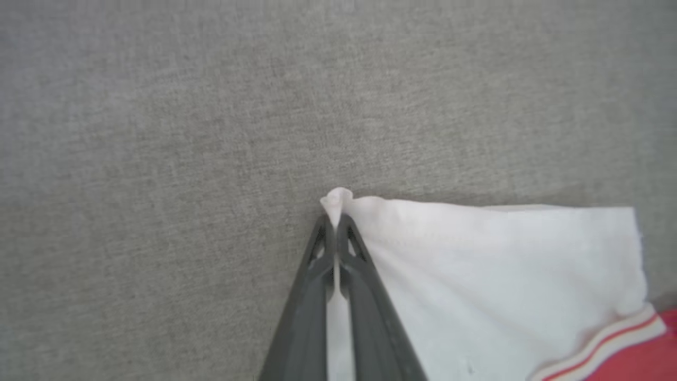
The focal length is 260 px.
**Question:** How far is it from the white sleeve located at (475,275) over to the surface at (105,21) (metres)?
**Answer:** 0.216 m.

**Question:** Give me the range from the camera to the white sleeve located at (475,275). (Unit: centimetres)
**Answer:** 12.0 cm.

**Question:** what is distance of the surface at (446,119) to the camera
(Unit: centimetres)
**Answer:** 13.2 cm.

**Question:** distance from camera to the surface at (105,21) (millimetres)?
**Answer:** 122 mm.

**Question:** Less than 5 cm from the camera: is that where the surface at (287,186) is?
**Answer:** No.

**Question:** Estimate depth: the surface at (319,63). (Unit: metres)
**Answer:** 0.129 m.

